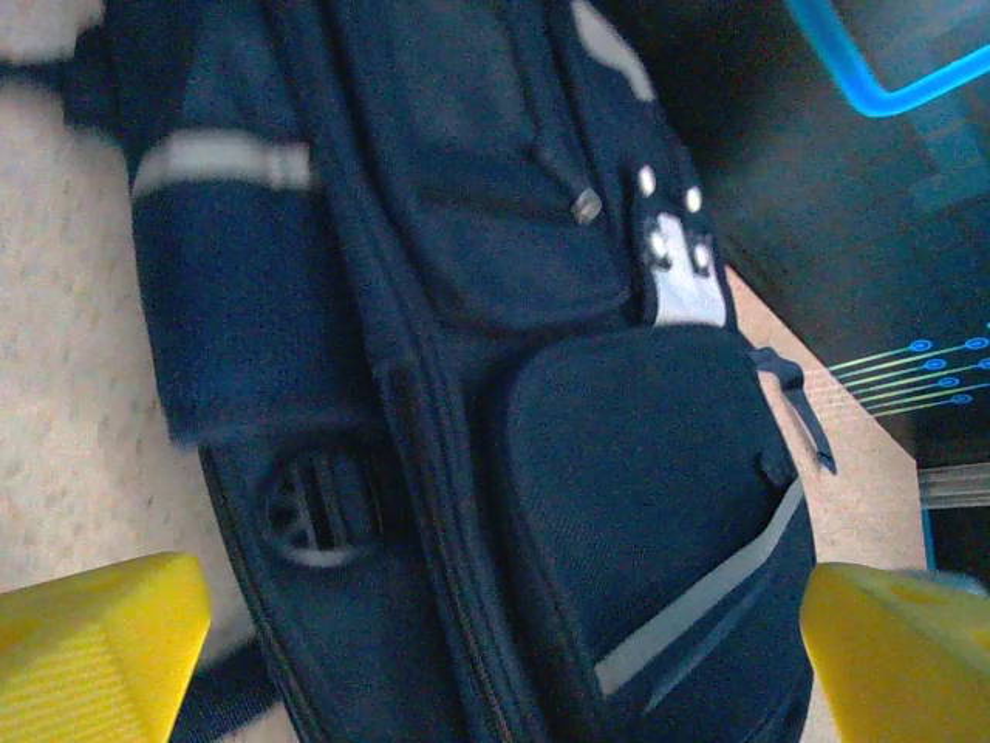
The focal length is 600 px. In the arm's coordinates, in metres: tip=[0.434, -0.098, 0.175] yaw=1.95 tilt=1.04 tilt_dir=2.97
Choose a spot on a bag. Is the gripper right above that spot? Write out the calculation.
Bag: pixel (464, 231)
Spot straight below the gripper: (242, 587)
Gap right in the image ≈ 0.046 m
Gap up in the image ≈ 0.120 m
Image right, in the arm's axes = (cos(yaw), sin(yaw)) = (cos(1.95), sin(1.95)) = (-0.370, 0.929)
Image up, in the arm's axes = (-sin(yaw), cos(yaw)) = (-0.929, -0.370)
Move = gap right × image right + gap up × image up = 0.046 × (-0.370, 0.929) + 0.120 × (-0.929, -0.370) = (-0.129, -0.002) m
Goal = tip + move = (0.434, -0.098) + (-0.129, -0.002) = (0.305, -0.100) m
Length of the move = √((-0.129)² + (-0.002)²) = 0.129 m
Lined up (within 0.02 m)? 0.129 ≥ 0.02, so no
